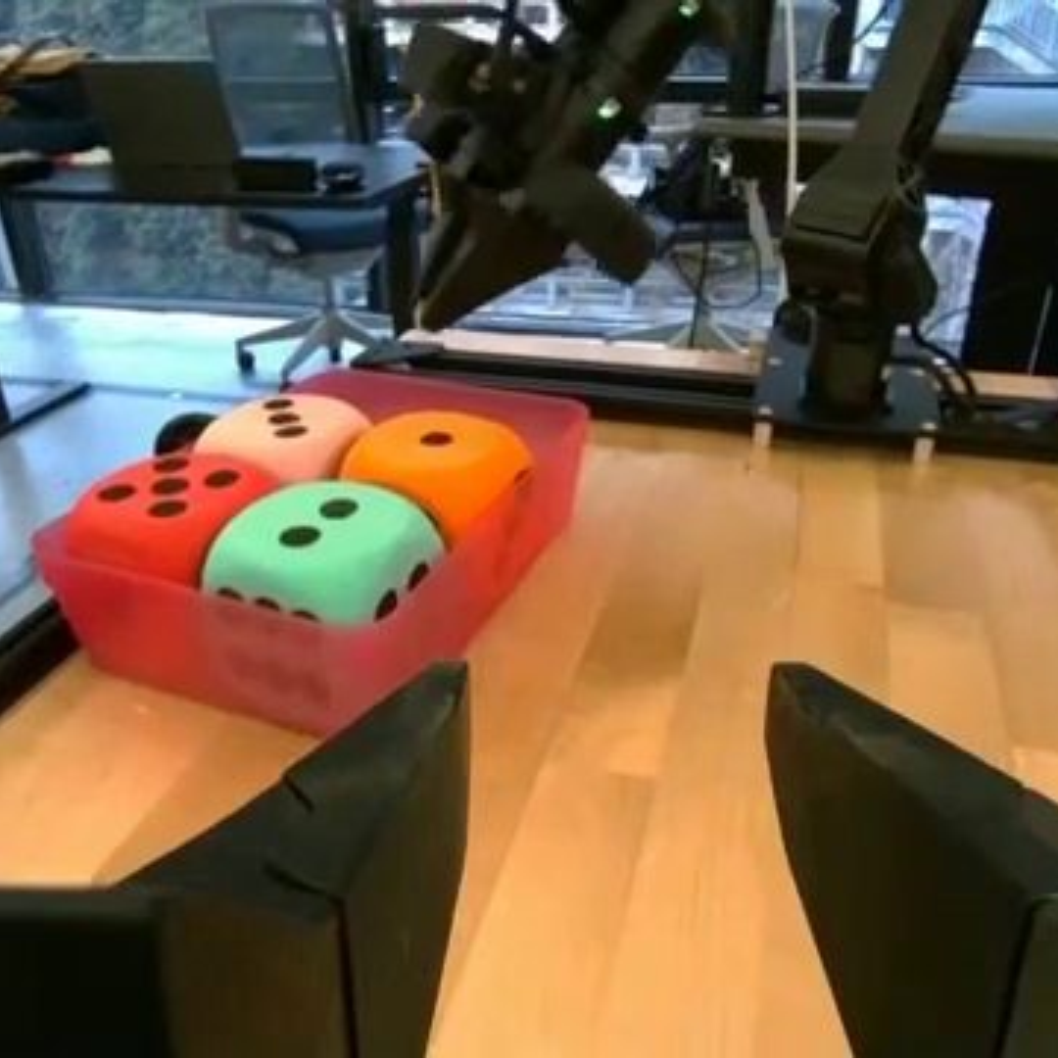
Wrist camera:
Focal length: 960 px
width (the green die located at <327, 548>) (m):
0.084
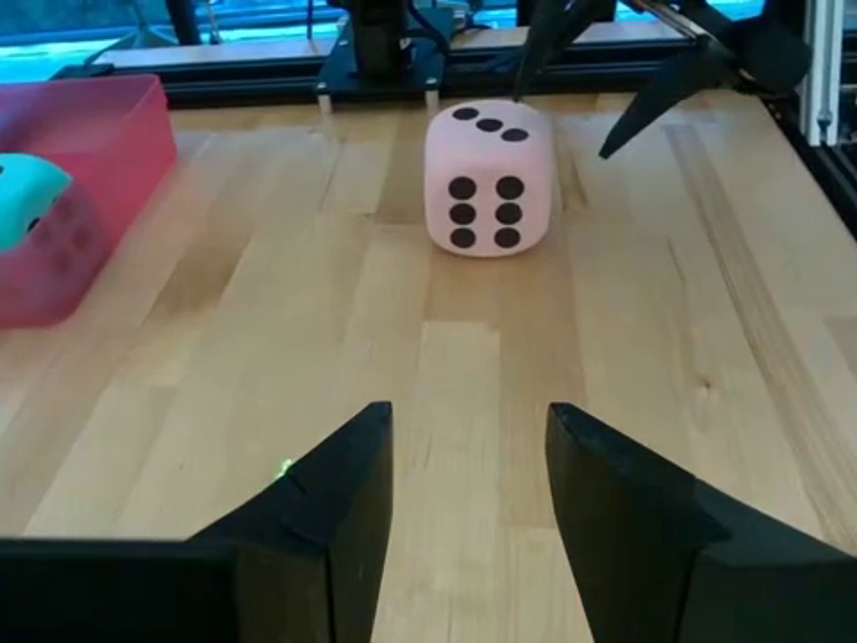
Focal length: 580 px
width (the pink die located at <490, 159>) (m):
0.072
